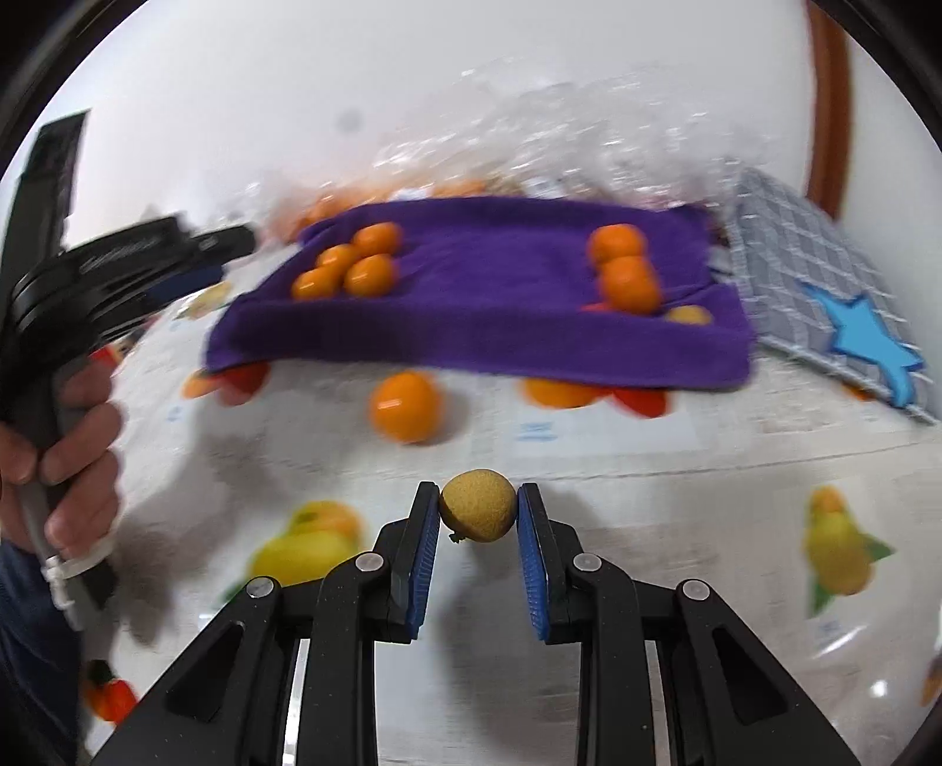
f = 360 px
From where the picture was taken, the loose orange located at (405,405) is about 15.2cm away.
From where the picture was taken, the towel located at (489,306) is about 17.4cm away.
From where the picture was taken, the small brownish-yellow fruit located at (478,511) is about 10.6cm away.
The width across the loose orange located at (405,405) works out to 3.4cm.
